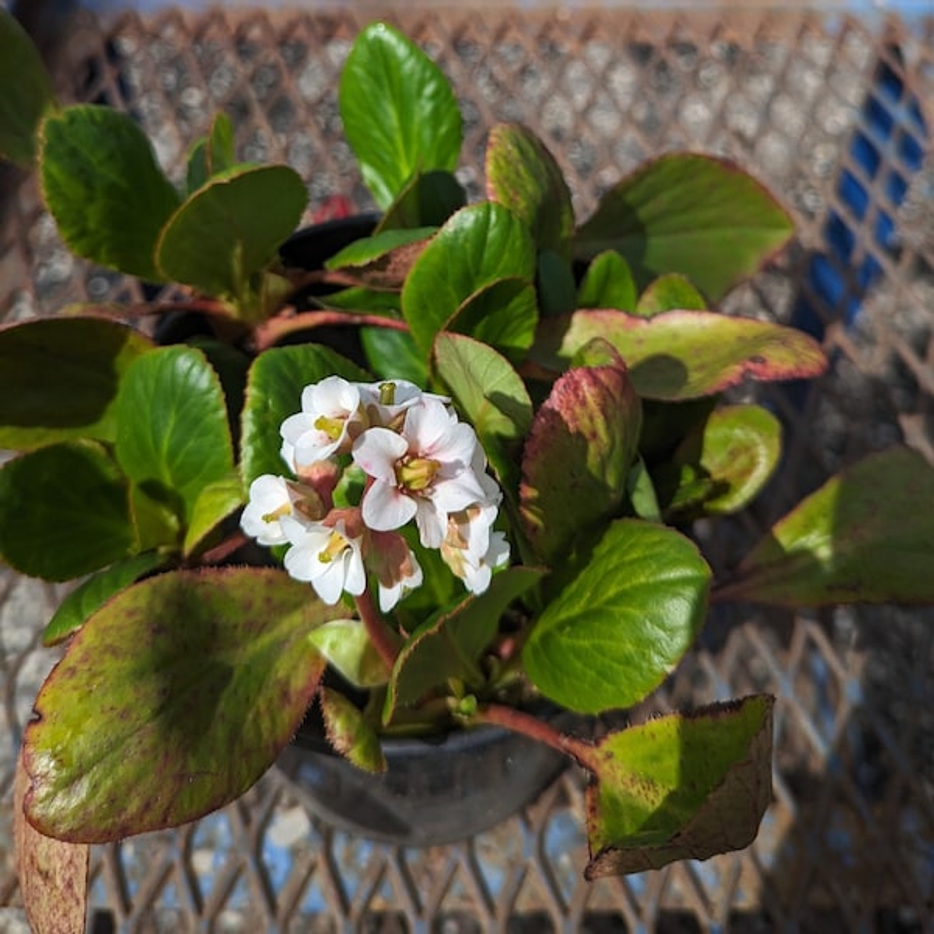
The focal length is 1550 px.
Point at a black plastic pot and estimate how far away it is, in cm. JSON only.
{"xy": [417, 766], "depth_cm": 41.9}
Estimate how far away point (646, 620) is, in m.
0.37
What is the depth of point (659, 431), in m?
0.44
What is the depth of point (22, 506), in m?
0.41
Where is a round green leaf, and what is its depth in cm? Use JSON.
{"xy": [172, 702], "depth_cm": 36.8}
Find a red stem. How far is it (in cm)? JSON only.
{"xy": [318, 319], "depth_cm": 44.6}
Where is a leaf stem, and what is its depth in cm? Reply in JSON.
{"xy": [537, 732], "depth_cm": 40.3}
